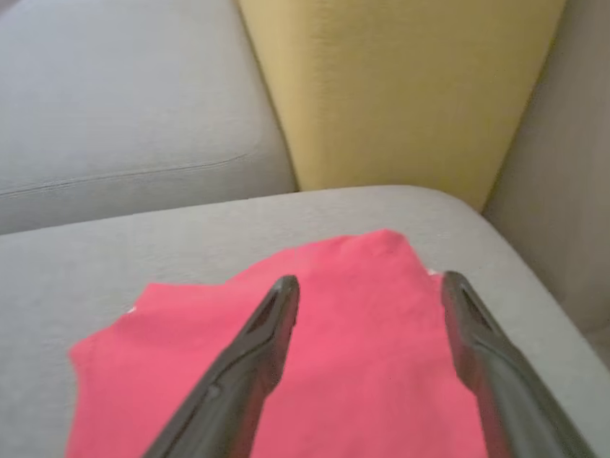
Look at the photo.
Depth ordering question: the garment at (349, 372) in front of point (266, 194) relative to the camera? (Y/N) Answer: Y
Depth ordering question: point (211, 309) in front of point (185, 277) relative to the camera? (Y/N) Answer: Y
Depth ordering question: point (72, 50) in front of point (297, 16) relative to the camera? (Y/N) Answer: N
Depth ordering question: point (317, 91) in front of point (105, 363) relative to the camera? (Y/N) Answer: N
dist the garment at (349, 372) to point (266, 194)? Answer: 354 mm
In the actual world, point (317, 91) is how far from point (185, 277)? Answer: 238 mm
